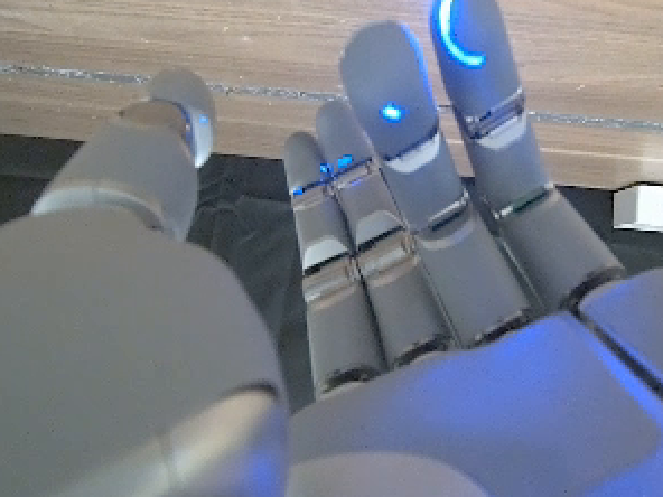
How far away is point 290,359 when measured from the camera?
2.134 feet

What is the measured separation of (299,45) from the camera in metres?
0.307

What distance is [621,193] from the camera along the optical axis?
56.9 centimetres

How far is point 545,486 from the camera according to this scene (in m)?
0.058

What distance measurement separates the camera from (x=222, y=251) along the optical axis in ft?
2.213

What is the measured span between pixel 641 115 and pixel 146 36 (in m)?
0.338

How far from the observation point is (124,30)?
1.063ft

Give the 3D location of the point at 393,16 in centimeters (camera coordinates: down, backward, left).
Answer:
(-10.9, -25.1, -3.3)

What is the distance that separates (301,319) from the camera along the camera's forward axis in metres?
0.650

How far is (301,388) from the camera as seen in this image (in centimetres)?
64.6

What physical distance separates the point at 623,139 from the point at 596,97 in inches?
4.10

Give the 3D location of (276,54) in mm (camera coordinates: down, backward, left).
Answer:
(-113, -326, 32)

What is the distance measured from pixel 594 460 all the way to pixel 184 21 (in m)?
0.300

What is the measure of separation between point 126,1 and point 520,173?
0.252m

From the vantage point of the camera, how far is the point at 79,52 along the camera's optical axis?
1.237ft

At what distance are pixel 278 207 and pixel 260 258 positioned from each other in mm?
65

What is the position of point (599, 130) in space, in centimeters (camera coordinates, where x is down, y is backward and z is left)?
(-8.8, -37.4, -21.8)
